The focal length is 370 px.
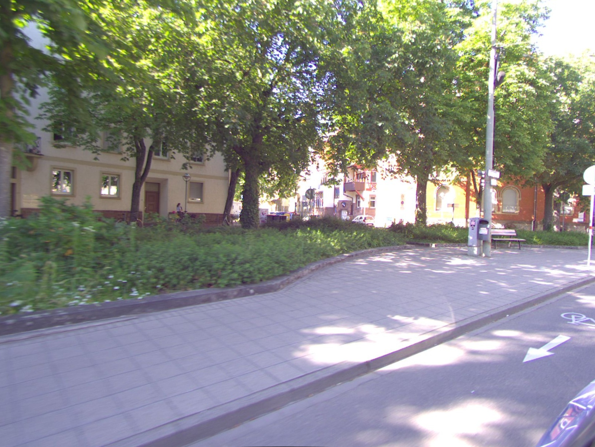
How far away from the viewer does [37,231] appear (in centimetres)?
555

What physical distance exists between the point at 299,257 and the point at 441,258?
19.7 feet

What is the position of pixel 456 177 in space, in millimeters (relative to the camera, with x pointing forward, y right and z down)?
(35553, 15107, -4174)

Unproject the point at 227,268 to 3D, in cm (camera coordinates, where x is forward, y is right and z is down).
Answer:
(583, -111, 68)

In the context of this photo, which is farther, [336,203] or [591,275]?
[336,203]

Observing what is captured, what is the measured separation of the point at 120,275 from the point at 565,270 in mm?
11344

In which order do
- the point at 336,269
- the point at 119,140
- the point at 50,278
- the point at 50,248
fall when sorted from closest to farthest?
the point at 50,278 < the point at 50,248 < the point at 336,269 < the point at 119,140

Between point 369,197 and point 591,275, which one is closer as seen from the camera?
point 591,275

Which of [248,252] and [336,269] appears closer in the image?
[248,252]

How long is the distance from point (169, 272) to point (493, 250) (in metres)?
13.5

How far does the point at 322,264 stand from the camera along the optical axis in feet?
27.9

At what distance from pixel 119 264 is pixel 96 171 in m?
22.0

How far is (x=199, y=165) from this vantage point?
29.8 m

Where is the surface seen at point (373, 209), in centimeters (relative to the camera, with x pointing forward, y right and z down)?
(5804, 1188, -203)

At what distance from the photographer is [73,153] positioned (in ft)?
74.4

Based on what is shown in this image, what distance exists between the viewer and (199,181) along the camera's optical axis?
98.4 feet

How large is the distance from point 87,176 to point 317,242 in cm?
2020

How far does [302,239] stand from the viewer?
9.44 m

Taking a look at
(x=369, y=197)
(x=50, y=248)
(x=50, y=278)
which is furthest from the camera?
(x=369, y=197)

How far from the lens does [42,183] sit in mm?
21300

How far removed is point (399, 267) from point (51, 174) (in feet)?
87.7

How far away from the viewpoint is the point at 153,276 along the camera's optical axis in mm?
5383

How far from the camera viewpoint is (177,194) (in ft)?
93.8
